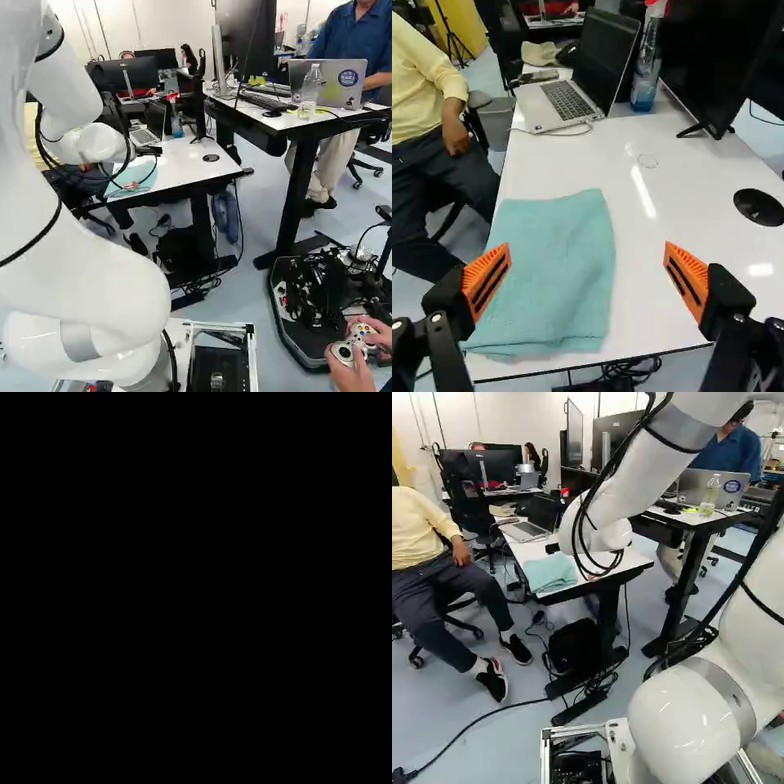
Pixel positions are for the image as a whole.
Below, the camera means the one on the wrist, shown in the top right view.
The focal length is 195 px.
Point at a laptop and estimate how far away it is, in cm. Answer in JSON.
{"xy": [561, 98], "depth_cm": 64.2}
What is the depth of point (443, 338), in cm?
9.3
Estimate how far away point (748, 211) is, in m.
0.355
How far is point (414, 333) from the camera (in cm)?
10.0
